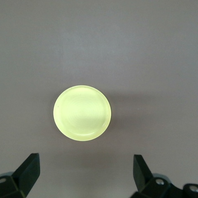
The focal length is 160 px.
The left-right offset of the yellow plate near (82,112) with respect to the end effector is 3.9cm to the left.
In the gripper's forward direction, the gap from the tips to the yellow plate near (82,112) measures 36.4cm.
